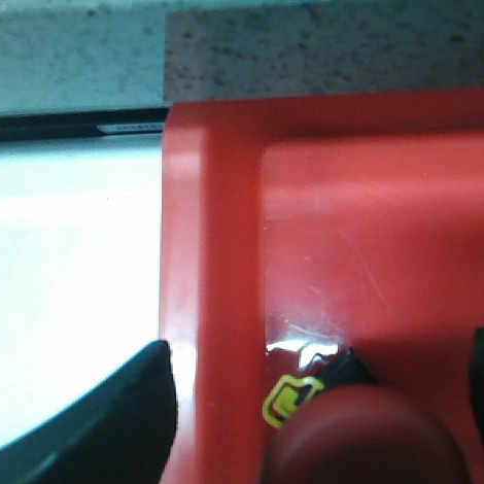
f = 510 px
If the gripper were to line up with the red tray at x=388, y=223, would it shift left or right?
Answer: Pretty sure it's right.
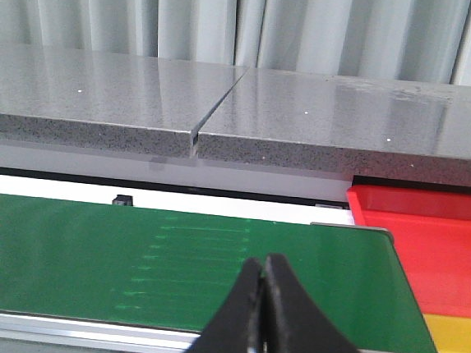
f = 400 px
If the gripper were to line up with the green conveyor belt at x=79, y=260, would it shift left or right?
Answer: Pretty sure it's left.
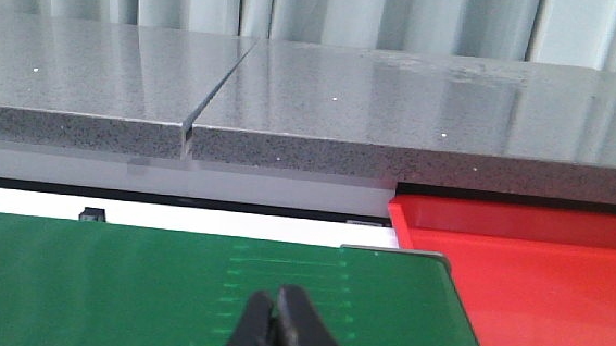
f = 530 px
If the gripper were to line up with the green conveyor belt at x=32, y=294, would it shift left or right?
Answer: Pretty sure it's left.
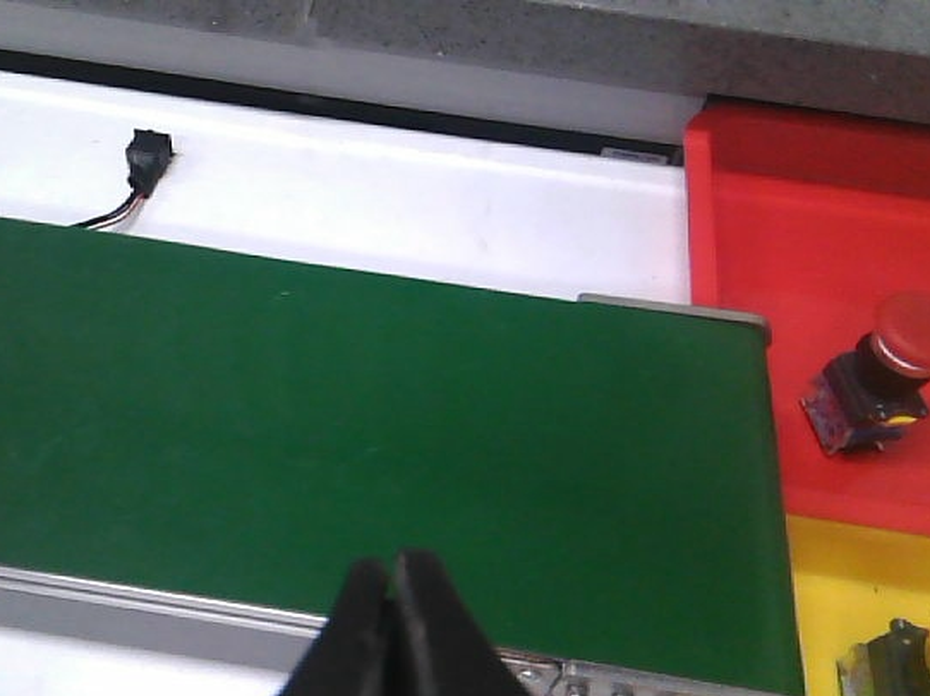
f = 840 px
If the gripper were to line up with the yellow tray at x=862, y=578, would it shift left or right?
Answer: Pretty sure it's right.
